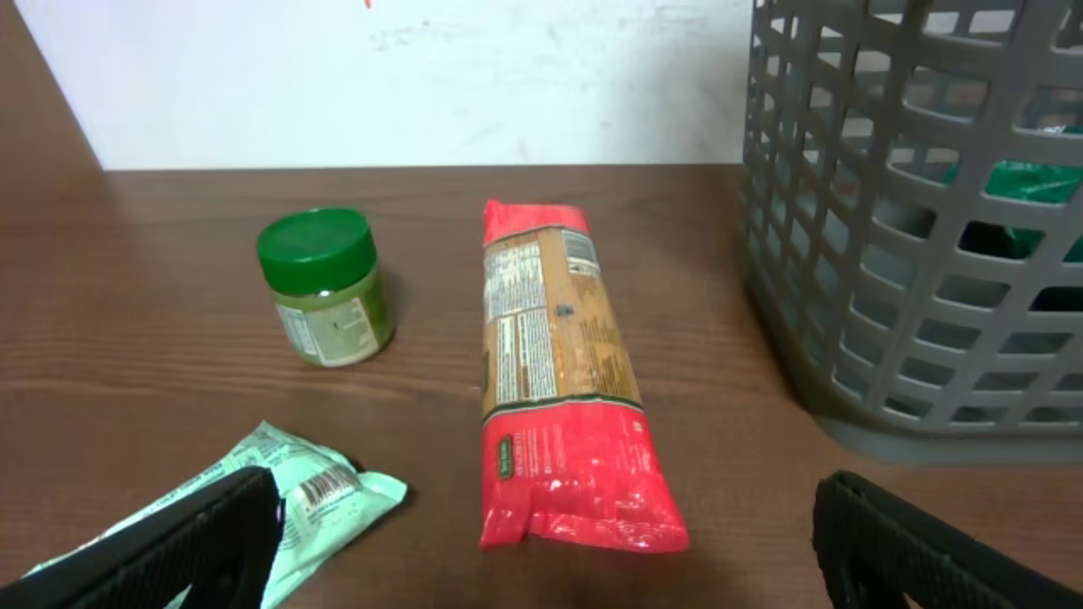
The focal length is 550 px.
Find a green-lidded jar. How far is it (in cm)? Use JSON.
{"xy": [313, 247], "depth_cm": 31.6}
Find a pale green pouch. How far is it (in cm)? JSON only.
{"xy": [335, 498], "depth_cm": 24.0}
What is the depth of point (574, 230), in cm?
43.4
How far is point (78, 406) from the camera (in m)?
0.332
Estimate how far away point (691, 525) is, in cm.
25.9
